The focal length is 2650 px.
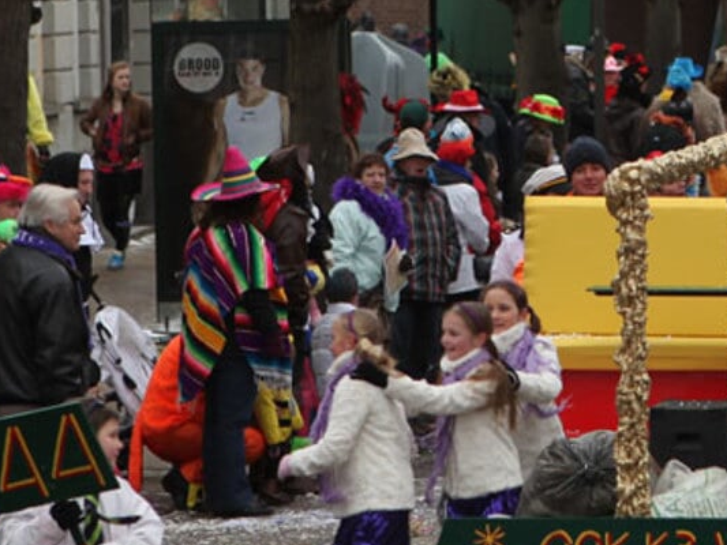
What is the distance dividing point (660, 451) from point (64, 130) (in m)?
23.3

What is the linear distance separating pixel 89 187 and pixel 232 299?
6409 mm

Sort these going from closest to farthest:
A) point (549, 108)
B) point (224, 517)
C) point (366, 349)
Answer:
point (366, 349), point (224, 517), point (549, 108)

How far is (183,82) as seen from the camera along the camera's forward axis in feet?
63.2

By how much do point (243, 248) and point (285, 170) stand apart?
4.75ft

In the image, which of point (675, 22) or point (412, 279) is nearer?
point (412, 279)

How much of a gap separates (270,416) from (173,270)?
5.79m

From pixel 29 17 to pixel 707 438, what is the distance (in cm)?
944

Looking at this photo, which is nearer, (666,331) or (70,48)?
(666,331)

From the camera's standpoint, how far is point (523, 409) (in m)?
10.1

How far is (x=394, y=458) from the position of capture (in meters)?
9.39

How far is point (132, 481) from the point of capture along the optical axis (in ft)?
44.3

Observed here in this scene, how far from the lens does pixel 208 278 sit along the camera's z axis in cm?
1313

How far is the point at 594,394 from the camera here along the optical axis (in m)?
11.2

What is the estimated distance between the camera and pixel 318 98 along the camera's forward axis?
834 inches

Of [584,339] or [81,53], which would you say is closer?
[584,339]

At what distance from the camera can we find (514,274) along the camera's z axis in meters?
14.0

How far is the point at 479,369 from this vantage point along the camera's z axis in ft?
31.6

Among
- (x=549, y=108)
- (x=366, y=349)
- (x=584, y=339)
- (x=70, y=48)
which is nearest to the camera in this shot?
(x=366, y=349)

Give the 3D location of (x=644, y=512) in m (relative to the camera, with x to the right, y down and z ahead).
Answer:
(0.95, 0.82, 8.92)

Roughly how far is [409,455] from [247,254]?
12.1 feet

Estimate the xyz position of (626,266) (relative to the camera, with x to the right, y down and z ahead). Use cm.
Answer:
(93, -2, 933)

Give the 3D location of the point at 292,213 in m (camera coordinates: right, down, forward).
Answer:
(-0.38, -0.32, 14.28)
